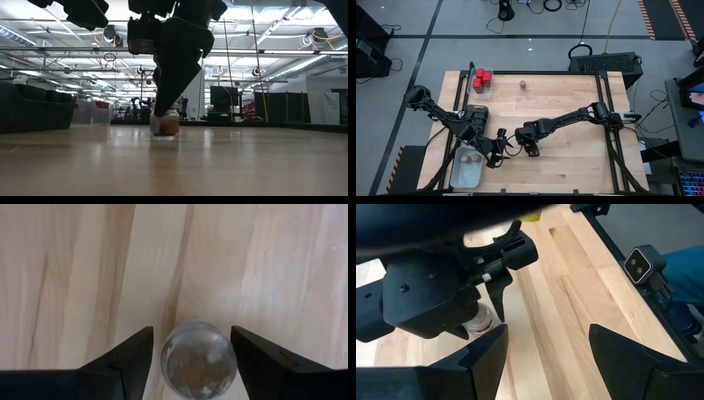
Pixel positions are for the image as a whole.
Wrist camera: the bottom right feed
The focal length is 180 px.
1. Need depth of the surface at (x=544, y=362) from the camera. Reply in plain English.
The distance between the lens and the surface at (x=544, y=362) is 23.8 centimetres.
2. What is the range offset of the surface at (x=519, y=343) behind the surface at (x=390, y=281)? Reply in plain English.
The range offset of the surface at (x=519, y=343) beyond the surface at (x=390, y=281) is 13.6 centimetres.
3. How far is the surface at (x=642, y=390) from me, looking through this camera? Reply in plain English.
Measured from the camera, the surface at (x=642, y=390) is 6.2 centimetres away.
